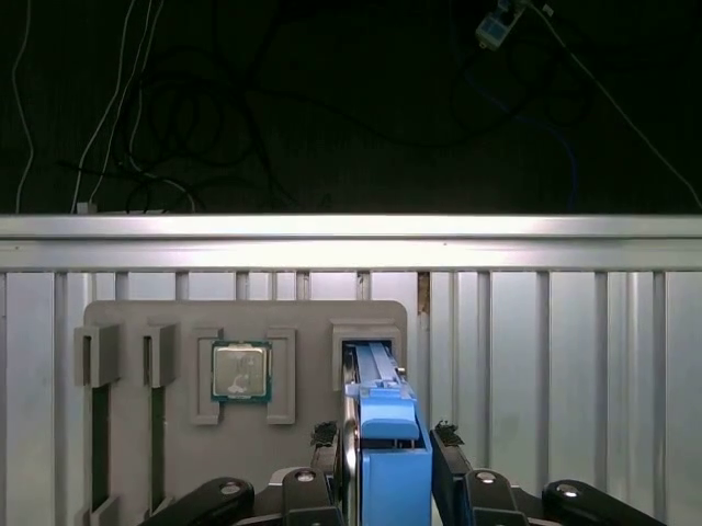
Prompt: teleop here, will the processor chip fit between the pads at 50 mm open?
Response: yes

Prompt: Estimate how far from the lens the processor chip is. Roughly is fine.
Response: approximately 265 mm

